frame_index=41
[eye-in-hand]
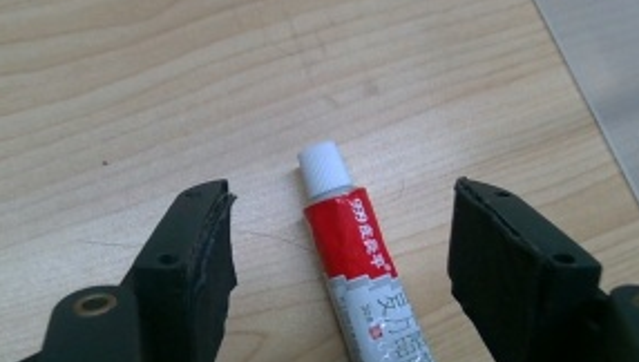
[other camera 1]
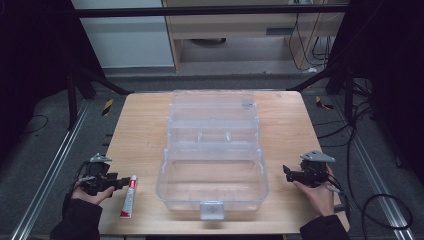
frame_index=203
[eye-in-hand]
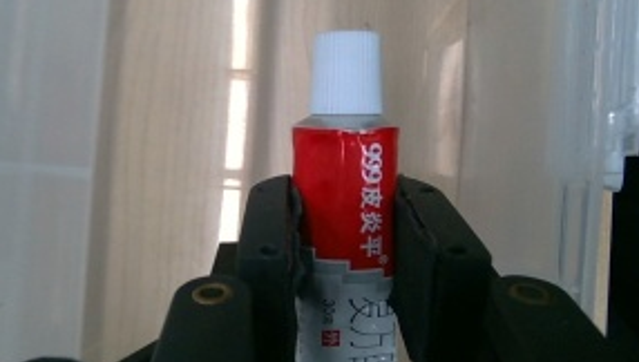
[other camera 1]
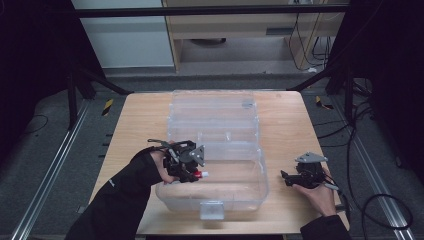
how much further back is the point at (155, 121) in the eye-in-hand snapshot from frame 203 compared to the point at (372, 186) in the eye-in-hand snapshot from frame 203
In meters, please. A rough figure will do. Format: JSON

{"value_m": 0.13}

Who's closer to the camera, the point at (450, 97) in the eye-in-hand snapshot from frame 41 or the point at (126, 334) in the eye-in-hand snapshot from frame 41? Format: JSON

{"value": "point at (126, 334) in the eye-in-hand snapshot from frame 41"}

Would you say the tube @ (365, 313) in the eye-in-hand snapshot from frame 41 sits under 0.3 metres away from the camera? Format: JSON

{"value": true}

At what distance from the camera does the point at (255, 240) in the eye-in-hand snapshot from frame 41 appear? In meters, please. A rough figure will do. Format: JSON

{"value_m": 0.16}

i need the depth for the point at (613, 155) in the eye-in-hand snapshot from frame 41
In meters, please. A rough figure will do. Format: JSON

{"value_m": 0.19}

